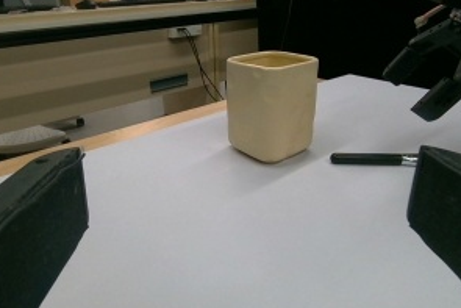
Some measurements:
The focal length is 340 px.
Query: Width across the cup seen at (272, 105), please.
A: 159 mm B: 97 mm
Result: B
Query: What distance is the brush seen at (371, 158) from the camera at?
A: 214 mm B: 368 mm
Result: B
